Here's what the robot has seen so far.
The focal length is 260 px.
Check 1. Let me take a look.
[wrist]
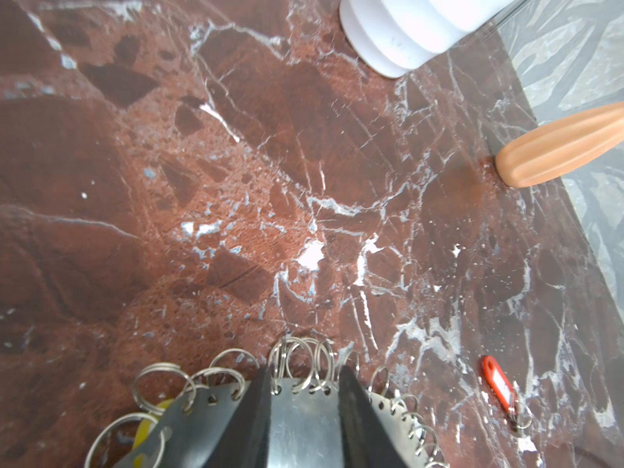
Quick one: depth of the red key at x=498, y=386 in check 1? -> The depth at the red key at x=498, y=386 in check 1 is 22.0 cm.
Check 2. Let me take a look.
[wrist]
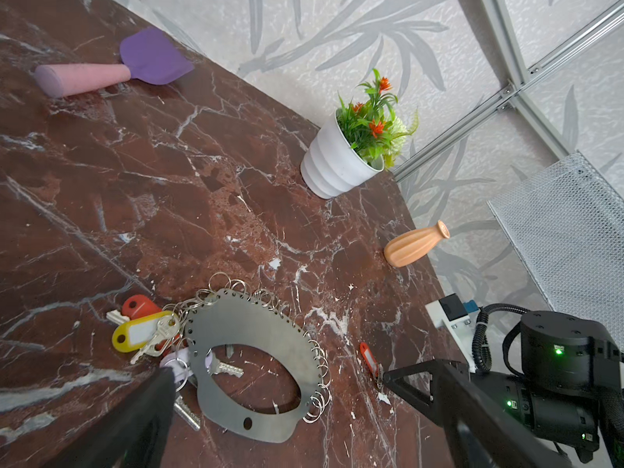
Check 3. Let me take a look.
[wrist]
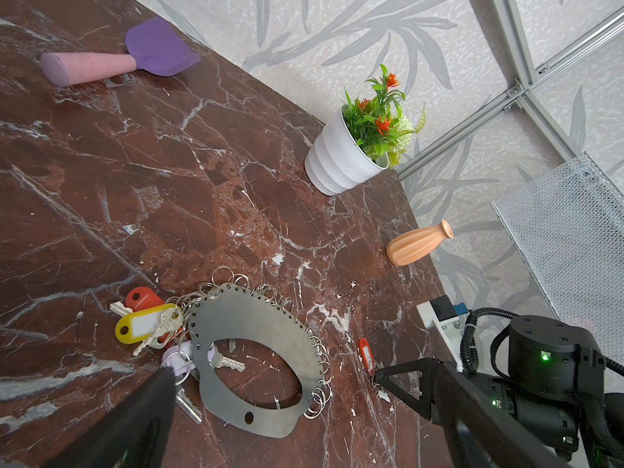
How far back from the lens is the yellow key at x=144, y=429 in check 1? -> The z-distance from the camera to the yellow key at x=144, y=429 in check 1 is 9.5 cm.
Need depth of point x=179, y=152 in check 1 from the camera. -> The depth of point x=179, y=152 in check 1 is 13.5 cm.
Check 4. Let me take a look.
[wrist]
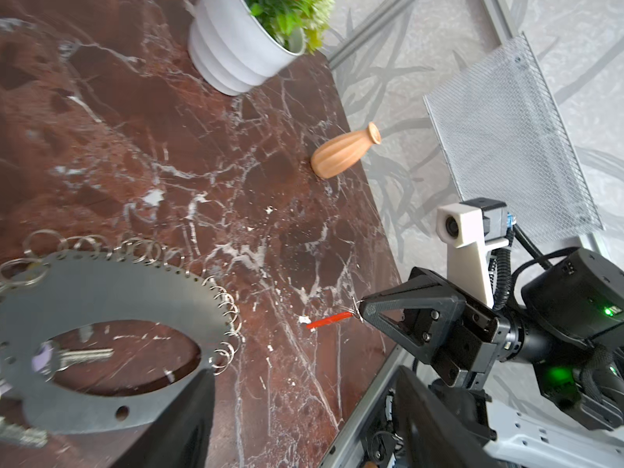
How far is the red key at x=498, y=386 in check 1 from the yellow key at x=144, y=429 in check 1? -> The distance from the red key at x=498, y=386 in check 1 to the yellow key at x=144, y=429 in check 1 is 25.2 cm.
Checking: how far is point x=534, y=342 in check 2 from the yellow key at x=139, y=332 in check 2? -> From point x=534, y=342 in check 2 to the yellow key at x=139, y=332 in check 2 it is 37.5 cm.
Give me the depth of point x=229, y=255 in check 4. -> Measured from the camera, point x=229, y=255 in check 4 is 31.0 cm away.
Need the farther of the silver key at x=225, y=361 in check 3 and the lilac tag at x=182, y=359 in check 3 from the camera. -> Of the silver key at x=225, y=361 in check 3 and the lilac tag at x=182, y=359 in check 3, the more distant from the viewpoint is the silver key.
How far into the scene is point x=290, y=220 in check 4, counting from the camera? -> The camera sees point x=290, y=220 in check 4 at a depth of 41.6 cm.
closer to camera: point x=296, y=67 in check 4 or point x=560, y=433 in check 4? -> Checking point x=296, y=67 in check 4 against point x=560, y=433 in check 4, the one with less depth is point x=560, y=433 in check 4.
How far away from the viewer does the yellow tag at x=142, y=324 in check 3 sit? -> Along the camera's viewing axis, the yellow tag at x=142, y=324 in check 3 is 21.0 cm out.
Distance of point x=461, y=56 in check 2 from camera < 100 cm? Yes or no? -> yes
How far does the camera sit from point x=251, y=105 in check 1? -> Point x=251, y=105 in check 1 appears at a camera distance of 16.7 cm.
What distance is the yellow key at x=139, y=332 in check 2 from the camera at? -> The yellow key at x=139, y=332 in check 2 lies at roughly 21.0 cm from the camera.
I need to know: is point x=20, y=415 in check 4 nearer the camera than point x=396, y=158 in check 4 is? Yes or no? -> yes
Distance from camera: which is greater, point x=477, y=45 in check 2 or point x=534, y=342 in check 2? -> Of point x=477, y=45 in check 2 and point x=534, y=342 in check 2, the more distant from the viewpoint is point x=477, y=45 in check 2.
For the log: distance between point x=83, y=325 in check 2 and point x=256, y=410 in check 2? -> Measured in 3D, the distance from point x=83, y=325 in check 2 to point x=256, y=410 in check 2 is 16.6 cm.
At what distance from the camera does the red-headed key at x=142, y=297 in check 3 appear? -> In camera coordinates, the red-headed key at x=142, y=297 in check 3 has a depth of 21.9 cm.
